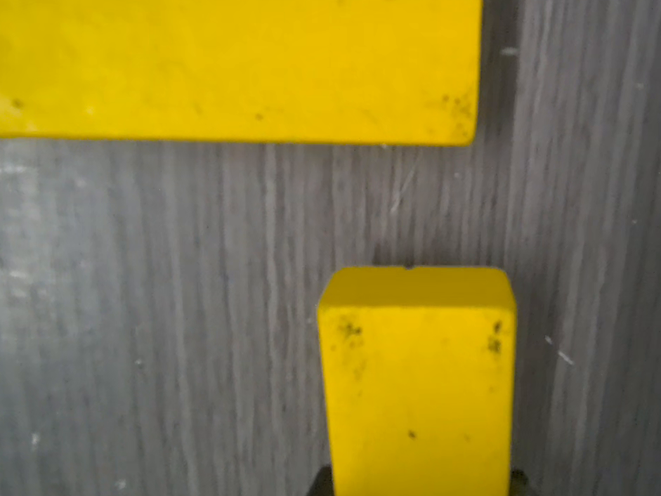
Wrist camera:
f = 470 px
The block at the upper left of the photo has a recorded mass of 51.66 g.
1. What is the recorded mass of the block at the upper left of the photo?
51.66 g
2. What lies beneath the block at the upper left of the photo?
A surface with a wood-grain pattern
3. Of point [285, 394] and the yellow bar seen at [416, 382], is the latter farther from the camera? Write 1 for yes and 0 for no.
0
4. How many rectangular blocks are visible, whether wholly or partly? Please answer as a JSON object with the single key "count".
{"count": 2}
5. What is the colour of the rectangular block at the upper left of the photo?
Yellow
